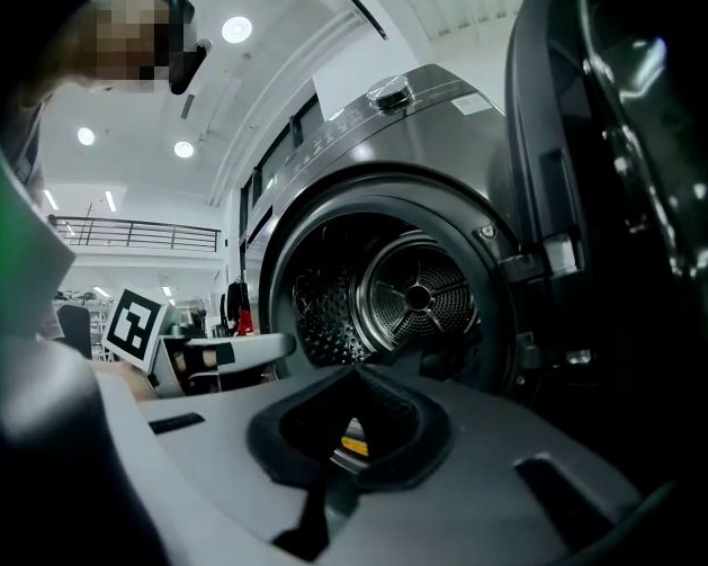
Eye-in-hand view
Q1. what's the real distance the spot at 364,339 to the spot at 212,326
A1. 462.4 centimetres

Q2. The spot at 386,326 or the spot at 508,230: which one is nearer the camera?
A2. the spot at 508,230

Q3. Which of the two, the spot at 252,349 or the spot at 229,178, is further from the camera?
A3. the spot at 229,178

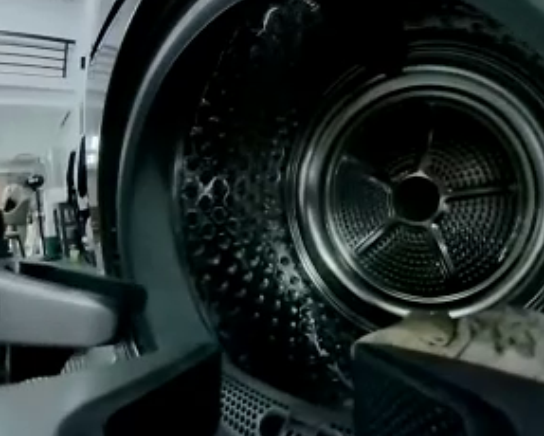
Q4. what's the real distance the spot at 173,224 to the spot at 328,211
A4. 40.4 centimetres

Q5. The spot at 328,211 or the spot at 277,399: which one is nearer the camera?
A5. the spot at 277,399

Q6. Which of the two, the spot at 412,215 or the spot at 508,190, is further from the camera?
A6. the spot at 412,215

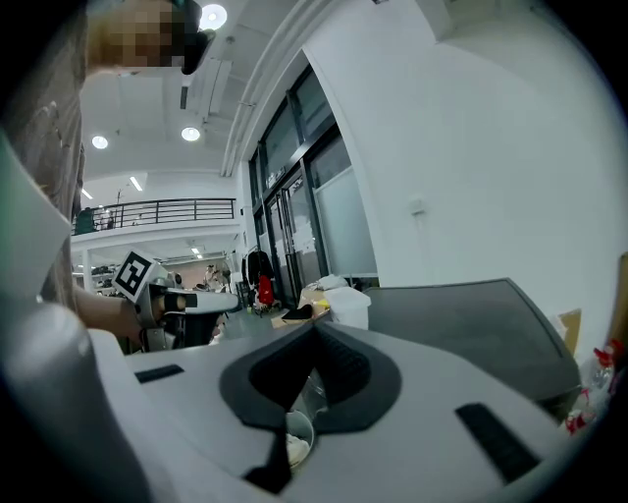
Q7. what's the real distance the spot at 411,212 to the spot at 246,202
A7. 436.6 centimetres

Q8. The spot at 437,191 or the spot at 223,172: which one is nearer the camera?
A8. the spot at 437,191

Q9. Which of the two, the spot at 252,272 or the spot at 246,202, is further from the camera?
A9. the spot at 246,202

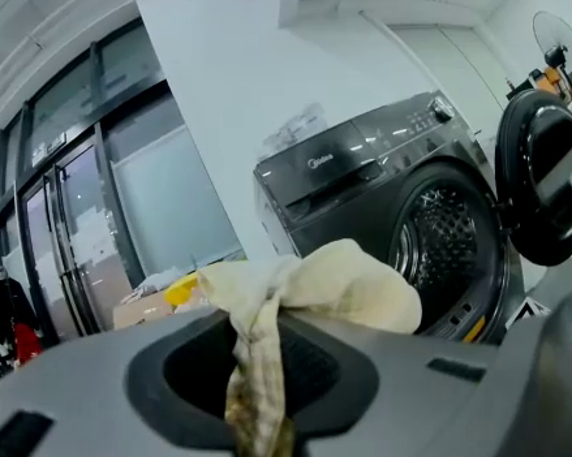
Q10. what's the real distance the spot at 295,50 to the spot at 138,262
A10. 227.8 centimetres

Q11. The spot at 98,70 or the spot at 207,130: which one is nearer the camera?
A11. the spot at 207,130

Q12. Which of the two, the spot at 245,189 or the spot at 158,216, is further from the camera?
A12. the spot at 158,216

